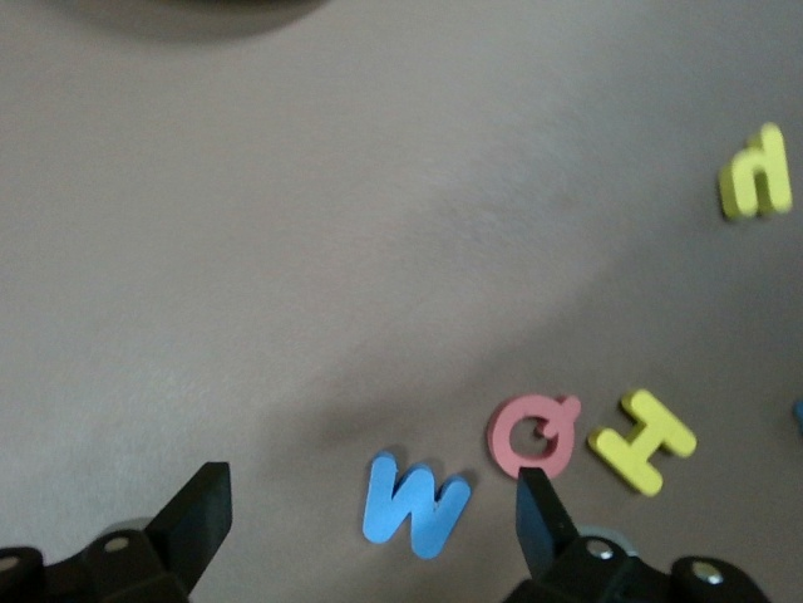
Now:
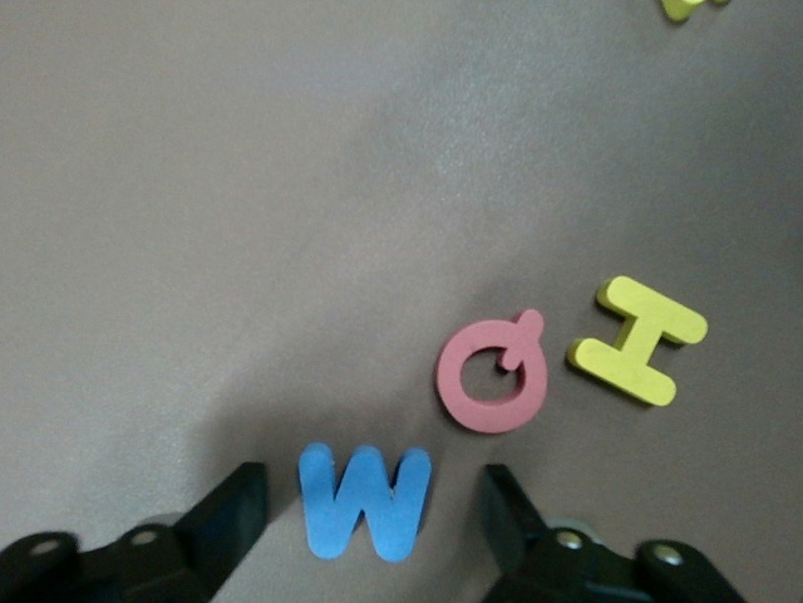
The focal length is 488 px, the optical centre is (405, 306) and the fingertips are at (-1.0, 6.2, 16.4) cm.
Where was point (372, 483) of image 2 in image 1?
[422, 494]
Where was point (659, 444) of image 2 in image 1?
[638, 522]
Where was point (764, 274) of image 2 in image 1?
[745, 419]
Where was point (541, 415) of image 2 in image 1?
[559, 476]
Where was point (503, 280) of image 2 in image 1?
[558, 370]
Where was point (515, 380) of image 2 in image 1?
[545, 445]
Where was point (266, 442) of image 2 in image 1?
[348, 443]
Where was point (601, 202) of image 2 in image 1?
[641, 333]
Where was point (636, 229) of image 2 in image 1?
[661, 359]
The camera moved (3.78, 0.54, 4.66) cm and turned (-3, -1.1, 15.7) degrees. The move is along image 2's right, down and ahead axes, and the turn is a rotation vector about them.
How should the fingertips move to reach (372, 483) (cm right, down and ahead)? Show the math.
Same point in image 1: (422, 494)
Lens distortion: small
Corrected for the turn = (422, 494) rotated by (3, 1.1, -15.7) degrees = (477, 453)
Shift in x = 477 − 372 = 105 px
Pixels from centre = 477 − 405 = 72 px
Depth = (focal length × move right − pixels from centre × move ahead) ÷ shift = (488 × 3.78 − 72 × 4.66) ÷ 105 = (1844.64 − 335.52) ÷ 105 = 1509.12 ÷ 105 = 14.4 cm
Right of the camera = (x − centre x) × depth ÷ focal length = (372 − 405) × 14.4 ÷ 488 = -1.0 cm
Down from the camera = (y − centre y) × depth ÷ focal length = (483 − 306) × 14.4 ÷ 488 = 5.2 cm
Offset = (right, down, depth) − fingertips = (-1.0, 5.2, 14.4) − (-1.0, 6.2, 16.4) = (0.0, -1.0, -2.0) cm
Between the fingers? maybe
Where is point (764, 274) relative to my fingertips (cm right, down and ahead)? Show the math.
Same point in image 1: (745, 419)
Lens distortion: small
Corrected for the turn = (745, 419) rotated by (3, 1.1, -15.7) degrees = (772, 296)
Shift in y = 296 − 274 = 22 px
Pixels from centre = 296 − 306 = -10 px
Depth = (focal length × move down − pixels from centre × move ahead) ÷ shift = (488 × 0.54 − (-10) × 4.66) ÷ 22 = (263.52 − (-46.6)) ÷ 22 = 310.12 ÷ 22 = 14.1 cm
Right of the camera = (x − centre x) × depth ÷ focal length = (764 − 405) × 14.1 ÷ 488 = 10.4 cm
Down from the camera = (y − centre y) × depth ÷ focal length = (274 − 306) × 14.1 ÷ 488 = -0.9 cm
Offset = (right, down, depth) − fingertips = (10.4, -0.9, 14.1) − (-1.0, 6.2, 16.4) = (11.4, -7.1, -2.3) cm
Between the fingers? no
